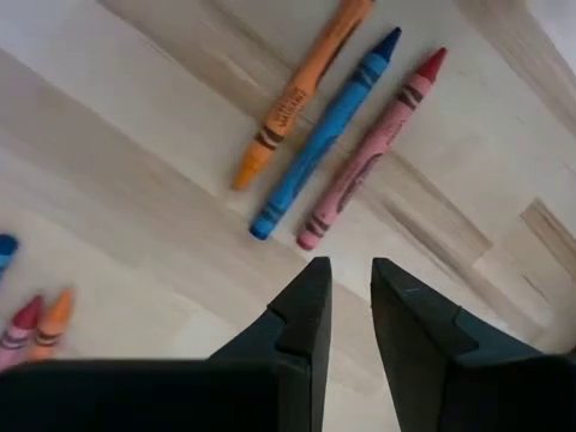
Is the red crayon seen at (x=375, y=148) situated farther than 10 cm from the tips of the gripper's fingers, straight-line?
no
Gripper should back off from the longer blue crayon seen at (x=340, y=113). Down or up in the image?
down
